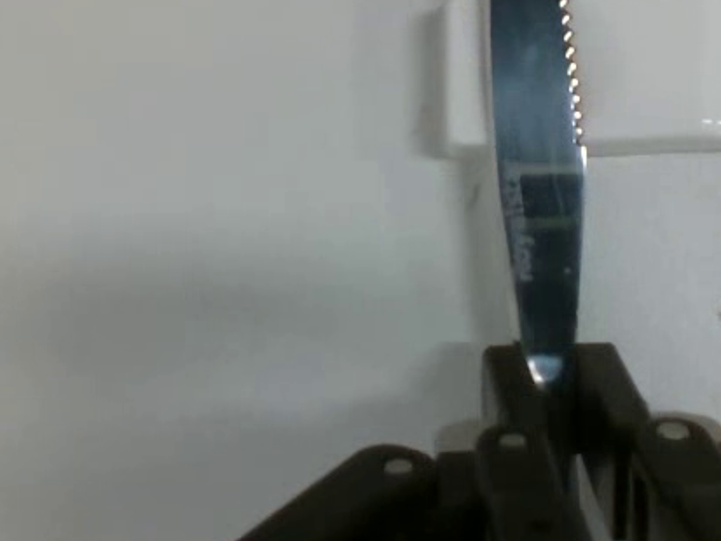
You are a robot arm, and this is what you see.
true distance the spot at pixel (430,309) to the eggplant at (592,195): No eggplant in view
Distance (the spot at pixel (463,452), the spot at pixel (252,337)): 0.090 m
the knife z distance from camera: 0.187 m
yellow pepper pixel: Not in this picture
